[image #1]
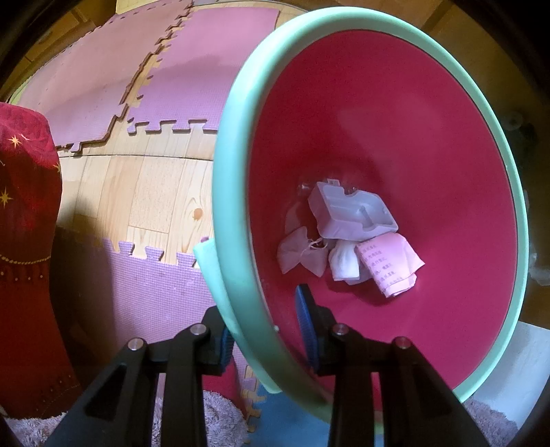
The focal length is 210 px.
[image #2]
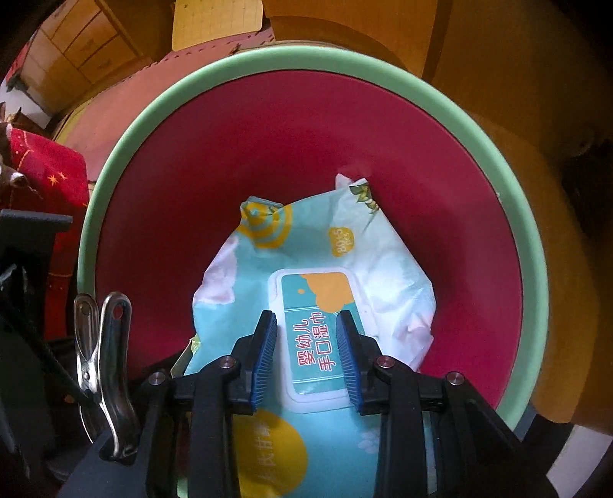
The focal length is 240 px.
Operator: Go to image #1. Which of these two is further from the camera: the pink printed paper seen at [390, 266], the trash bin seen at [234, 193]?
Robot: pink printed paper
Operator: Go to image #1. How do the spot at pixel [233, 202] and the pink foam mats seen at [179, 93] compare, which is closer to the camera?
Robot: spot at pixel [233, 202]
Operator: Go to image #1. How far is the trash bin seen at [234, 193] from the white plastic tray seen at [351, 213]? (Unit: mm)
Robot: 228
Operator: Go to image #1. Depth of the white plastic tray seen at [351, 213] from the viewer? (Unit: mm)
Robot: 256
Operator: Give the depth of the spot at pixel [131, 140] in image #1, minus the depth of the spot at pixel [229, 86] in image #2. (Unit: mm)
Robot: 197
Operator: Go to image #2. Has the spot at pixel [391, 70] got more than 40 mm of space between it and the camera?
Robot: Yes.
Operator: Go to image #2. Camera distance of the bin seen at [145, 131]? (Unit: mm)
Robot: 100
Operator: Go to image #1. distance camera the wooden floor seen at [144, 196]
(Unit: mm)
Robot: 304
